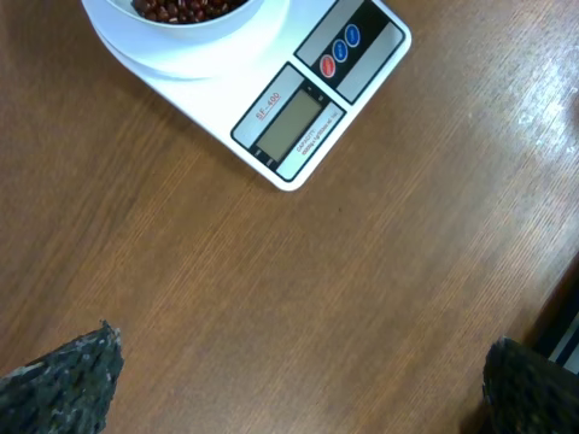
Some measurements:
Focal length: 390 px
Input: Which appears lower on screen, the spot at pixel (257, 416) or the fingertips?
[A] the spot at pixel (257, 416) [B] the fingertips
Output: A
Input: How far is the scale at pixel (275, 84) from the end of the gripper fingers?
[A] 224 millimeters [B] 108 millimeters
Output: A
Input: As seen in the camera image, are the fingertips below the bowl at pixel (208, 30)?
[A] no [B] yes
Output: B
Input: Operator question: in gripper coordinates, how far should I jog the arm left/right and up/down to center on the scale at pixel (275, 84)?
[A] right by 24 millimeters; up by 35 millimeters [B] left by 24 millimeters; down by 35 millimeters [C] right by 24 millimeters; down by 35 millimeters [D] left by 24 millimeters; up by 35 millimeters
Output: D
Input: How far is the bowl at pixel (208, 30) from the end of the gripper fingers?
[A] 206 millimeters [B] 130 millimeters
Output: A
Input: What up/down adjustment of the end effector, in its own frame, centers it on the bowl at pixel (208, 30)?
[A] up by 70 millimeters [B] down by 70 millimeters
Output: A
